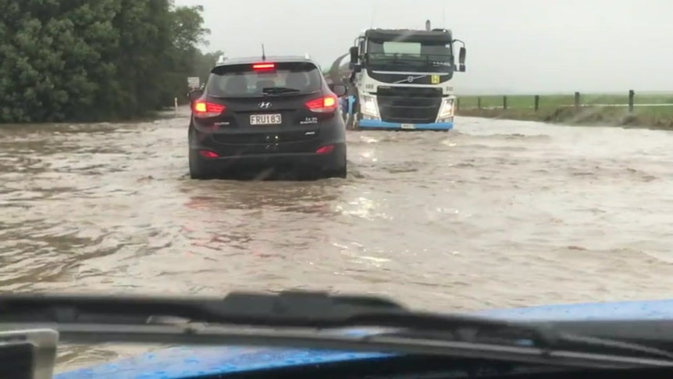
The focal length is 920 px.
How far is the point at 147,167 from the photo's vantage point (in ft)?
41.9

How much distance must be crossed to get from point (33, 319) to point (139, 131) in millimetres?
25737

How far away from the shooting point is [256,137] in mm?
9477

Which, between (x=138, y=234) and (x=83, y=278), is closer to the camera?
(x=83, y=278)

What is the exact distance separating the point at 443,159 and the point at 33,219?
7.72m

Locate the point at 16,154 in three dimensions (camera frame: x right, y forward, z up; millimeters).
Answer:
(-5656, 16297, 620)

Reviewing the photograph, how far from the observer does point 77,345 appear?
1.74 meters

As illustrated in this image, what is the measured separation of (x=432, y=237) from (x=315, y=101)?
3078 millimetres

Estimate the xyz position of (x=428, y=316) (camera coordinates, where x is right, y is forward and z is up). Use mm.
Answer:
(170, 1710, -234)

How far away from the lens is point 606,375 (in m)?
1.77

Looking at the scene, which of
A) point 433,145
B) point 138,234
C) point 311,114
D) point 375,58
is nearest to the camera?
point 138,234

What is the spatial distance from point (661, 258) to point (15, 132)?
25025 mm

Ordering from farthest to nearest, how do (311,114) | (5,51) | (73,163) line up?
(5,51), (73,163), (311,114)

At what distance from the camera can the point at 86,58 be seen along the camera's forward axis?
4069 centimetres

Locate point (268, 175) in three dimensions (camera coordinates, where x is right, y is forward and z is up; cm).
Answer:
(-75, 1016, 15)

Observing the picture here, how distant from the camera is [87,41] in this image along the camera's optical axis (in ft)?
136

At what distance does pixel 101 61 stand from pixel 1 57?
461cm

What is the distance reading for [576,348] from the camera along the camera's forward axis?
169 centimetres

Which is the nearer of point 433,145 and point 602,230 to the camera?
point 602,230

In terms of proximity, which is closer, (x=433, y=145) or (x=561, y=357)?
(x=561, y=357)

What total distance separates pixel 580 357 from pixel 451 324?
24cm

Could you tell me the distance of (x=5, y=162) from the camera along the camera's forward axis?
14250 millimetres

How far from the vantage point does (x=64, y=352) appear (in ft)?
6.86
